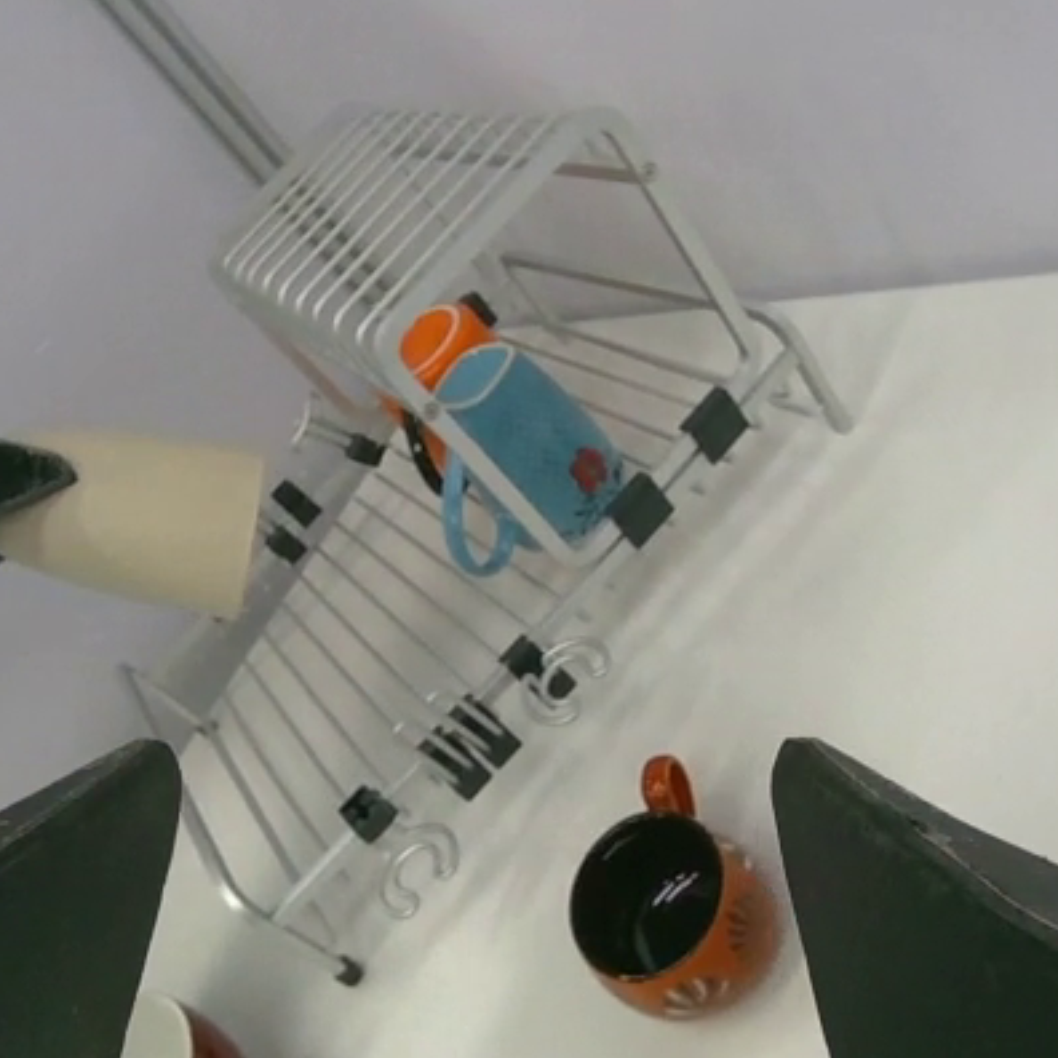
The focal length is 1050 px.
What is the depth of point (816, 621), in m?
0.530
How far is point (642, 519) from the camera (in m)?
0.543
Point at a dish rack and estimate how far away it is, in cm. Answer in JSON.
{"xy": [378, 682], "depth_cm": 71.4}
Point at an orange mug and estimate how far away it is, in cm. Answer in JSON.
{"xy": [674, 915], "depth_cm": 45.7}
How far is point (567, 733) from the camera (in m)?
0.585
